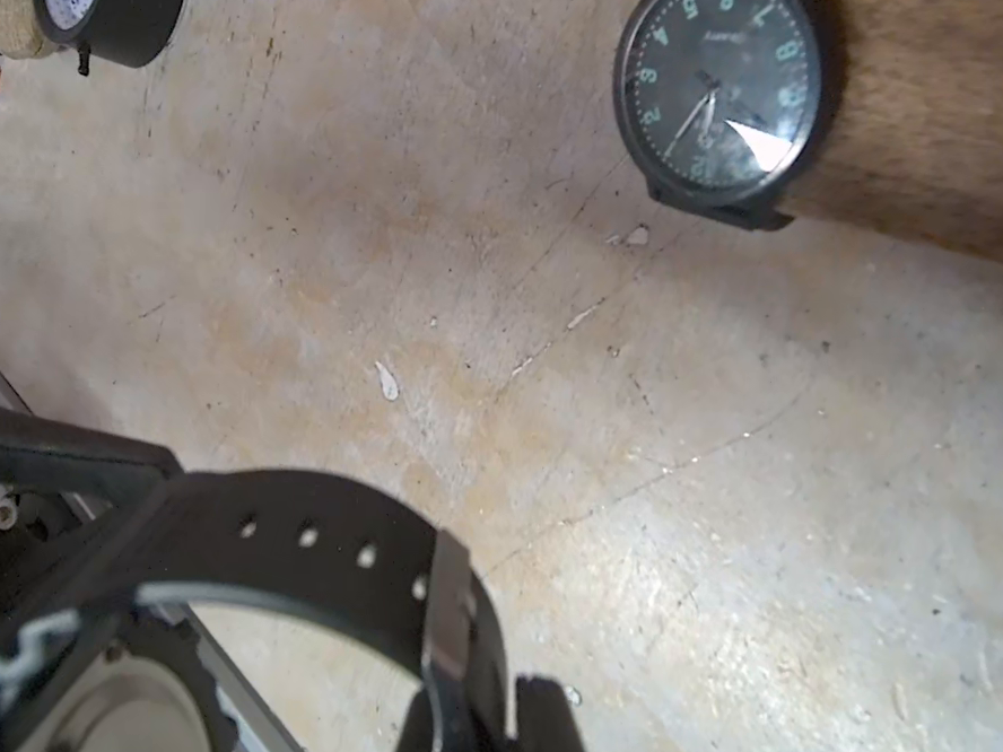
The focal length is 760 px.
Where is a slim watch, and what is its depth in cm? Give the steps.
Position in the image: (725, 86)
Edge pixels: (626, 23), (841, 62)
Size in pixels = sqrt((841 - 626)**2 + (62 - 23)**2) = 219 px
Real size ~ 3.9 cm
Depth = focal length * real size / size in pixels = 760 * 3.9 / 219 = 13.5 cm
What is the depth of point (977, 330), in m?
0.19
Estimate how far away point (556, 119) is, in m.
0.26
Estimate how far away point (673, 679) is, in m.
0.23
